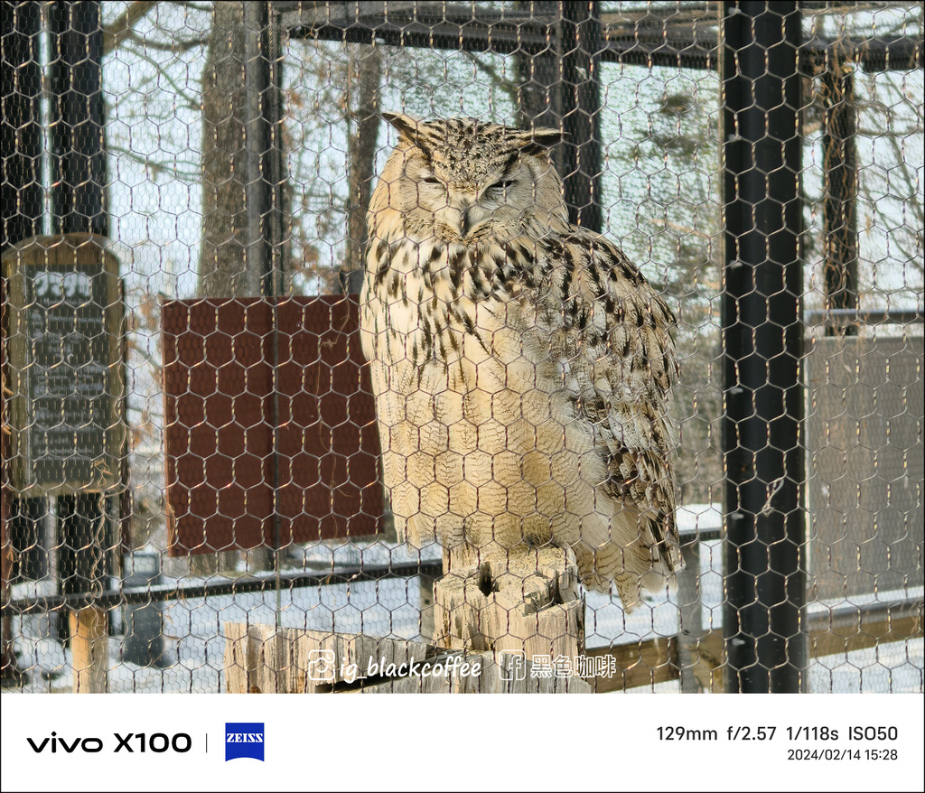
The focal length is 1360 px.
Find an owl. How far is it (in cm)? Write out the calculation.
Location: (516, 362)
Opposite edges: (424, 121), (627, 606)
Apparent size = √((627 - 424)² + (606 - 121)²) = 526 px
True size ≈ 60.7 cm
Depth = focal length · true size / apparent size = 1360 · 60.7 / 526 = 156.9 cm
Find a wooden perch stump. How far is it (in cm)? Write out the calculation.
Location: (461, 651)
Opposite edges: (228, 674), (583, 615)
Apparent size = √((583 - 228)² + (674 - 615)²) = 360 px
True size ≈ 36.5 cm
Depth = focal length · true size / apparent size = 1360 · 36.5 / 360 = 137.9 cm
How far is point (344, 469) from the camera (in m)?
1.858
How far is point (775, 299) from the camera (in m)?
1.536
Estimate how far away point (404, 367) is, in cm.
157.1
